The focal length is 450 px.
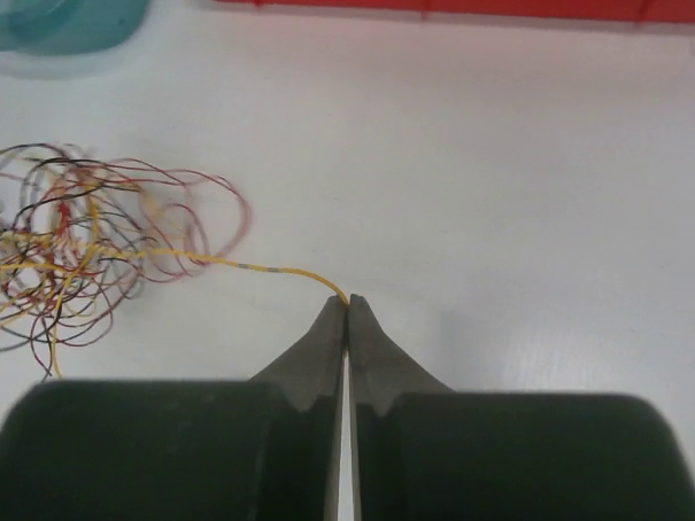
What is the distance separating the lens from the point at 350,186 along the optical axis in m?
0.348

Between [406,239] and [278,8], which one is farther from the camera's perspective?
[278,8]

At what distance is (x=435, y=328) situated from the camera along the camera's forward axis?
313mm

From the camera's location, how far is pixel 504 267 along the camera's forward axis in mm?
307

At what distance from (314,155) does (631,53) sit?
0.788ft

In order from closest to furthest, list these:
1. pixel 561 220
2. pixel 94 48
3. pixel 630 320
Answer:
1. pixel 630 320
2. pixel 561 220
3. pixel 94 48

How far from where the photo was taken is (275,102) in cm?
37.9

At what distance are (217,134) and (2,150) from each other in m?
0.252

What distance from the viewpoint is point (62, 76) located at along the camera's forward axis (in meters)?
0.451

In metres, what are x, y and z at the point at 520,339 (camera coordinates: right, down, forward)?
(0.116, 0.052, 0.297)

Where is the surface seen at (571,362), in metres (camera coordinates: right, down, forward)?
(0.145, 0.066, 0.287)

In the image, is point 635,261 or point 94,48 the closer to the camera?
point 635,261

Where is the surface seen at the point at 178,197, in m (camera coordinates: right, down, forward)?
(-0.148, -0.055, 0.389)

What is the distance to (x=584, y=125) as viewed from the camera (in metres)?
0.309

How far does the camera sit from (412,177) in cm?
33.6

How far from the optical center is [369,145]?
13.78 inches

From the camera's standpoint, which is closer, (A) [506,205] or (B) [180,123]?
(A) [506,205]

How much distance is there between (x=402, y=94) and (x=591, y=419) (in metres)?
0.349

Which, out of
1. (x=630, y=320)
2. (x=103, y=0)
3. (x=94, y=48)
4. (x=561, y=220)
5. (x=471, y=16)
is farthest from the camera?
(x=94, y=48)

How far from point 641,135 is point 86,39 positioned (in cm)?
46.7

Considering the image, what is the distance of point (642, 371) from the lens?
0.275m

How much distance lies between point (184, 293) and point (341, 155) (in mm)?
173

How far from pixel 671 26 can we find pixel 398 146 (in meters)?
0.202
